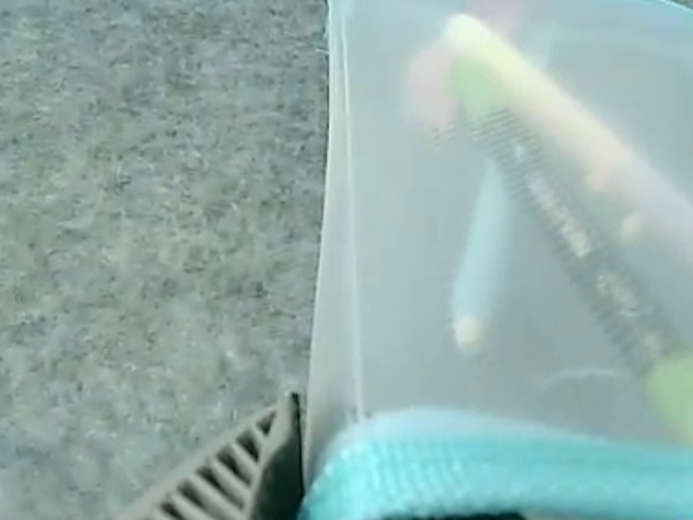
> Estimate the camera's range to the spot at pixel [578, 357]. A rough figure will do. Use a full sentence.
In camera coordinates, the spot at pixel [578, 357] has a depth of 19 centimeters.
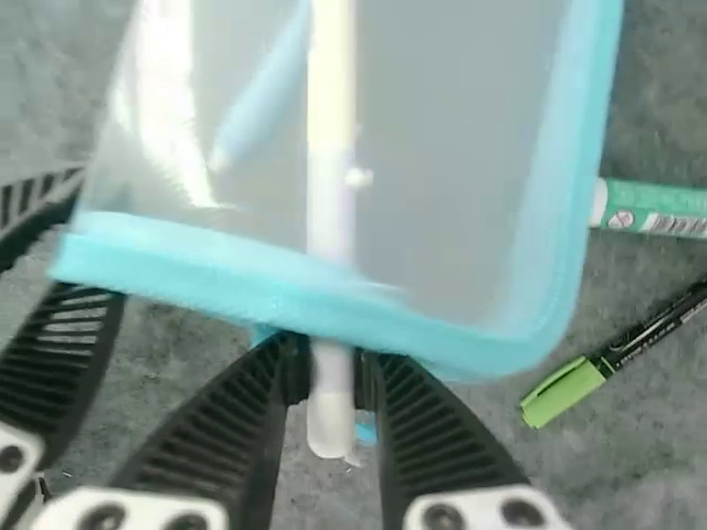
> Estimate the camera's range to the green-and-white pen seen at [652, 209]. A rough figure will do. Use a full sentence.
In camera coordinates, the green-and-white pen seen at [652, 209] has a depth of 20 centimeters.
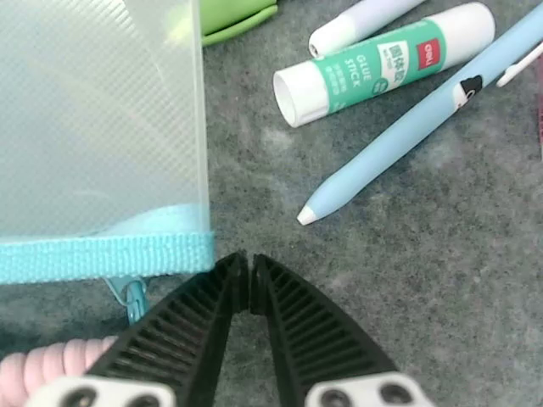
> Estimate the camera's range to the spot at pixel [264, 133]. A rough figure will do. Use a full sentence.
In camera coordinates, the spot at pixel [264, 133] has a depth of 14 centimeters.
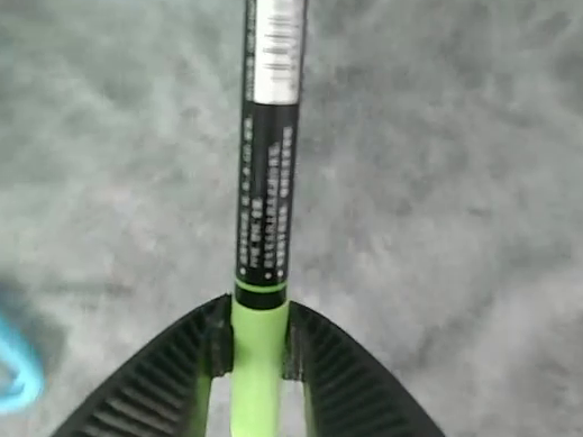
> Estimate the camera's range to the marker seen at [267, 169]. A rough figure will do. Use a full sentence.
In camera coordinates, the marker seen at [267, 169] has a depth of 10 centimeters.
